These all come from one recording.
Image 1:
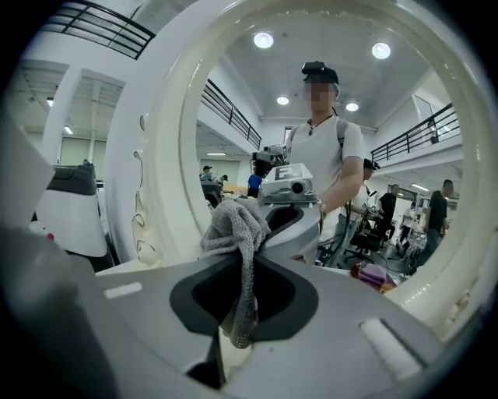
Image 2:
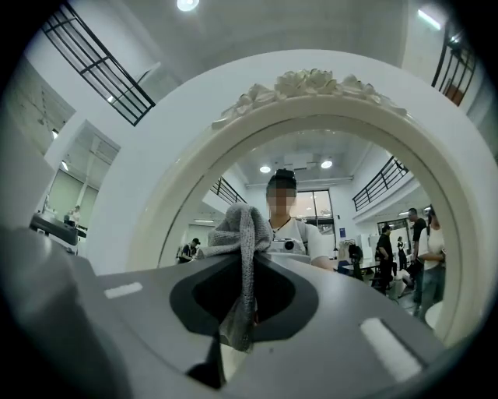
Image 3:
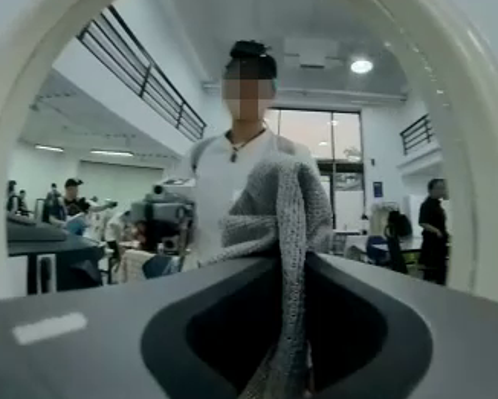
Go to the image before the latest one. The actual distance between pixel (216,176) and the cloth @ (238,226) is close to 4.3 inches.
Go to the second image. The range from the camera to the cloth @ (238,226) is 4.5 inches.
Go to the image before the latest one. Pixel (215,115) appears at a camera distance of 7.4 inches.
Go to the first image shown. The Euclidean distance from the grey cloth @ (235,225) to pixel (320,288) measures 3.0 inches.
